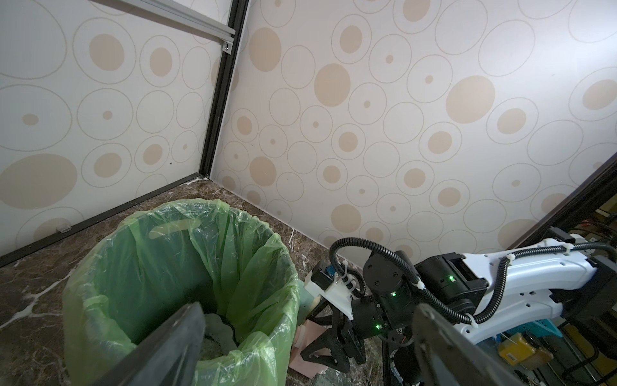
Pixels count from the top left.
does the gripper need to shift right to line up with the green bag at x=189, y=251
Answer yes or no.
No

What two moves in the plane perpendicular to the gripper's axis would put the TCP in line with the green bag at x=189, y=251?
167mm left; 122mm down

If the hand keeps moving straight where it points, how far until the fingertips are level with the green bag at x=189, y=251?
179mm

